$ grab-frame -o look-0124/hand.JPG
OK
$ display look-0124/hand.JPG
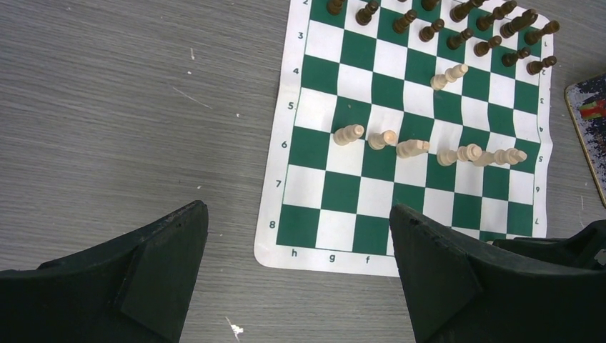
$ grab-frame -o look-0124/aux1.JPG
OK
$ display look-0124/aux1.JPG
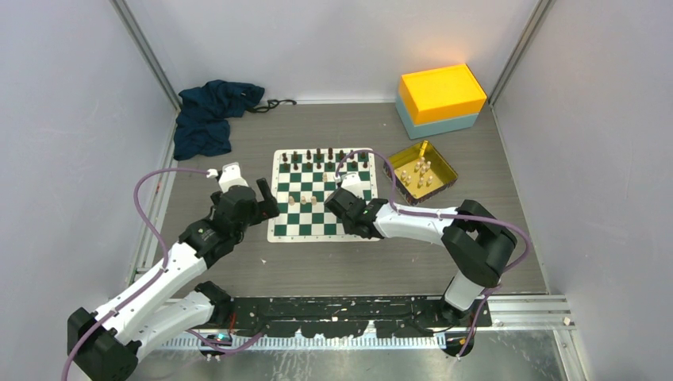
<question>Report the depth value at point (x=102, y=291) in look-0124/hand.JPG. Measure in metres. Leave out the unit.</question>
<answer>0.071</answer>
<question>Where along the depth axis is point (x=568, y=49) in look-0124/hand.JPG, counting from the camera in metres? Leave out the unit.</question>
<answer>0.394</answer>
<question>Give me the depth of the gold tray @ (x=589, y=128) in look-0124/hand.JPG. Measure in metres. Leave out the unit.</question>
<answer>0.372</answer>
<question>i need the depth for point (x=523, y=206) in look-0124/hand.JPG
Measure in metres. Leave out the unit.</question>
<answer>0.353</answer>
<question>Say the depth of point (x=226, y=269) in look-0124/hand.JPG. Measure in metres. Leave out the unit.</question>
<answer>0.266</answer>
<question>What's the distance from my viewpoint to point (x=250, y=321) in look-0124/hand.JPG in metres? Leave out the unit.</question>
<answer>0.268</answer>
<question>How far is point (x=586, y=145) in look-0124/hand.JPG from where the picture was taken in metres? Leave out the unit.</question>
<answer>0.381</answer>
